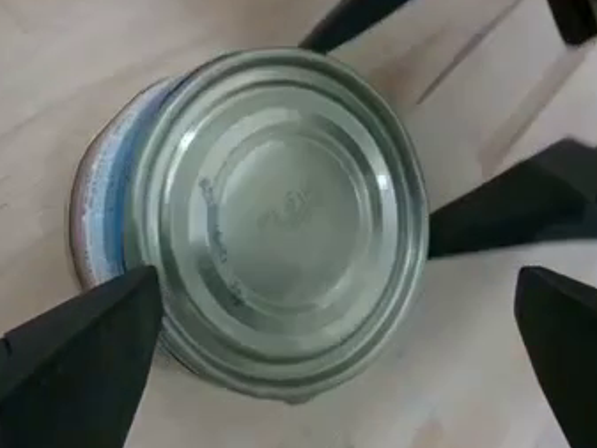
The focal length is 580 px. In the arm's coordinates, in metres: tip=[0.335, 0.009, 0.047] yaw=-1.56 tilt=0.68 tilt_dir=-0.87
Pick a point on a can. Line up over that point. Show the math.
Can: at (268, 218)
Spot straight below the gripper: (289, 280)
Offset right in the image ≈ -0.005 m
Offset up in the image ≈ 0.013 m
Image right, in the arm's axes = (cos(yaw), sin(yaw)) = (cos(-1.56), sin(-1.56)) = (0.011, -1.000)
Image up, in the arm's axes = (-sin(yaw), cos(yaw)) = (1.000, 0.011)
Move = offset right × image right + offset up × image up = -0.005 × (0.011, -1.000) + 0.013 × (1.000, 0.011) = (0.013, 0.005) m
Goal = tip + move = (0.335, 0.009) + (0.013, 0.005) = (0.348, 0.014) m
Distance to move = √(0.013² + 0.005²) = 0.014 m
Lined up before the move (within 0.02 m)? 0.014 < 0.02, so yes
